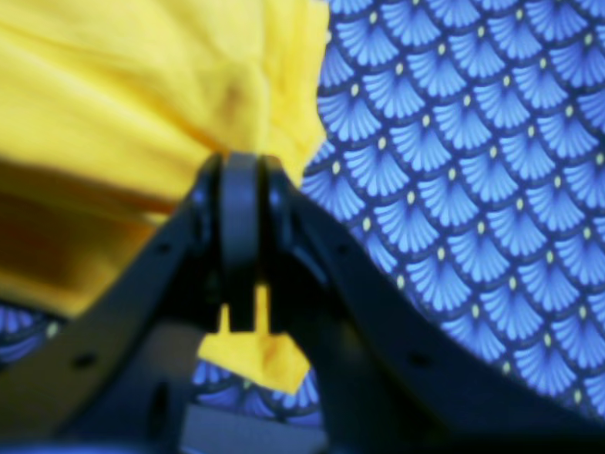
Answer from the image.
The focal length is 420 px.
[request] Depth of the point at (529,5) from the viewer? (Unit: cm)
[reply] 23.5 cm, roughly.
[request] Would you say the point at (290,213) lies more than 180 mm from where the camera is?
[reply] no
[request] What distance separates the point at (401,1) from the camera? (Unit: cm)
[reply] The depth is 21.1 cm.
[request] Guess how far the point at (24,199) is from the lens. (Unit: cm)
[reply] 14.0 cm, roughly.
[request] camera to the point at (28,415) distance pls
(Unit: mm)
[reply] Around 45 mm.
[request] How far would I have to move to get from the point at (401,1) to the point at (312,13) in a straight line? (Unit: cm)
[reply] Approximately 5.0 cm.
